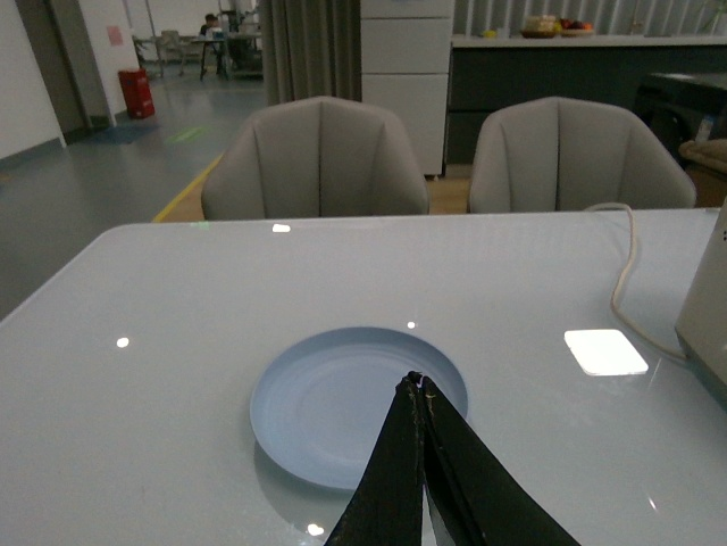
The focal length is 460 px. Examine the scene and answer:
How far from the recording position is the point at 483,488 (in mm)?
67

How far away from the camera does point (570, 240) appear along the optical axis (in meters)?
0.744

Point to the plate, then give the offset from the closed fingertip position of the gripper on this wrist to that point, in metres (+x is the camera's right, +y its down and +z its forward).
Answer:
(342,393), offset (-0.030, 0.091, 0.345)

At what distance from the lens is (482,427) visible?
413 millimetres

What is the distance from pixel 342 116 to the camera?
3.194 ft

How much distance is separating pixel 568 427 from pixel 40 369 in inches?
21.93

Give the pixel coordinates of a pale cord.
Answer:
[626, 269]

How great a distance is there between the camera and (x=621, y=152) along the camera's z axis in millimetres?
975

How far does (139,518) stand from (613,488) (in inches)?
14.82

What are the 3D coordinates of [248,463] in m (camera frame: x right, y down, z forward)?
(-0.099, 0.158, 0.386)

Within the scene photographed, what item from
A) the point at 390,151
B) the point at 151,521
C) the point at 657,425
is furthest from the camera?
the point at 390,151

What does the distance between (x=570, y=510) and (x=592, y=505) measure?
19mm

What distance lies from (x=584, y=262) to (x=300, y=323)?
1.423 ft

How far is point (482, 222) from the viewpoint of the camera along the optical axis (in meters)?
0.815

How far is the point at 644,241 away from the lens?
73.3 cm

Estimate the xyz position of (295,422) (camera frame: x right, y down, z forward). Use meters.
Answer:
(-0.062, 0.131, 0.413)

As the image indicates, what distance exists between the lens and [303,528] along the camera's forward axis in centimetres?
33.7

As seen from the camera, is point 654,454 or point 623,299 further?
point 623,299
